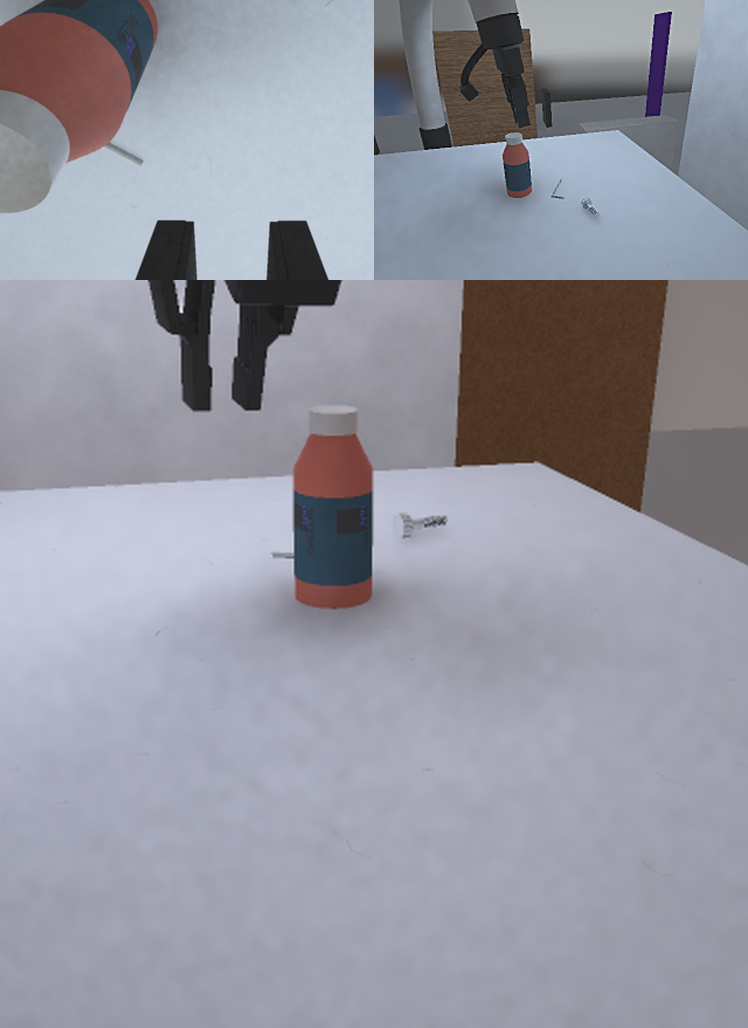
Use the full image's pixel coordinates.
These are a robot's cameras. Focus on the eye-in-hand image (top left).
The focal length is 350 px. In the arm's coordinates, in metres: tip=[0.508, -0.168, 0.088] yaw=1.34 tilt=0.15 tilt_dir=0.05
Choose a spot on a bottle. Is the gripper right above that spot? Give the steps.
Bottle: pixel (66, 81)
Where the gripper would land: (223, 77)
Gap right in the image ≈ -0.045 m
Gap up in the image ≈ 0.044 m
Image right, in the arm's axes = (cos(yaw), sin(yaw)) = (cos(1.34), sin(1.34)) = (0.229, 0.973)
Image up, in the arm's axes = (-sin(yaw), cos(yaw)) = (-0.973, 0.229)
Move = gap right × image right + gap up × image up = -0.045 × (0.229, 0.973) + 0.044 × (-0.973, 0.229) = (-0.053, -0.034) m
Goal = tip + move = (0.508, -0.168) + (-0.053, -0.034) = (0.455, -0.202) m
Length of the move = √((-0.053)² + (-0.034)²) = 0.063 m
Lined up (within 0.02 m)? 0.063 ≥ 0.02, so no
